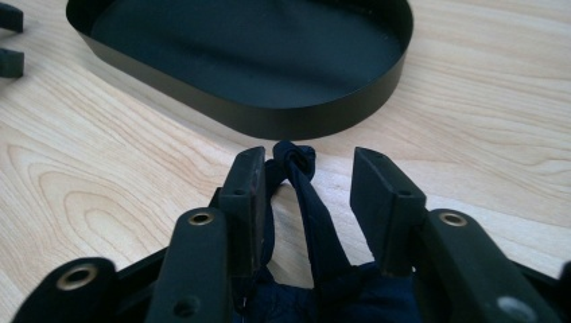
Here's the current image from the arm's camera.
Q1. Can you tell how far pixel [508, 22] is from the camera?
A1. 0.212 meters

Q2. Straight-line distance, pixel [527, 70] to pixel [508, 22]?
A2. 0.052 meters

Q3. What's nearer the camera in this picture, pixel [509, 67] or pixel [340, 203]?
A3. pixel [340, 203]

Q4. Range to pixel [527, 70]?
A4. 0.186 meters

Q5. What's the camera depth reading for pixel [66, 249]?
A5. 0.158 meters

